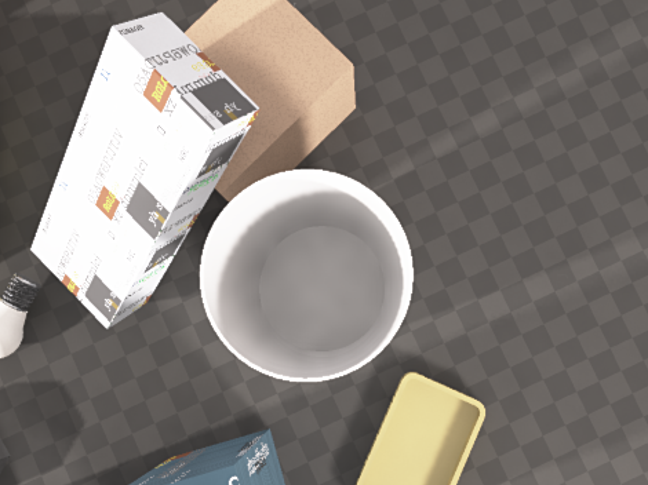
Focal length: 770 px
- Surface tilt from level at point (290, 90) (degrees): 0
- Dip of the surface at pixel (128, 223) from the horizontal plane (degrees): 45
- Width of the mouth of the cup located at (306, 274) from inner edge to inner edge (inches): 2.9
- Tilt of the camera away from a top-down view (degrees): 7
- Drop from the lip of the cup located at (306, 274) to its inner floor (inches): 3.7
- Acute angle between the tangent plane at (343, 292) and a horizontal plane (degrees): 0
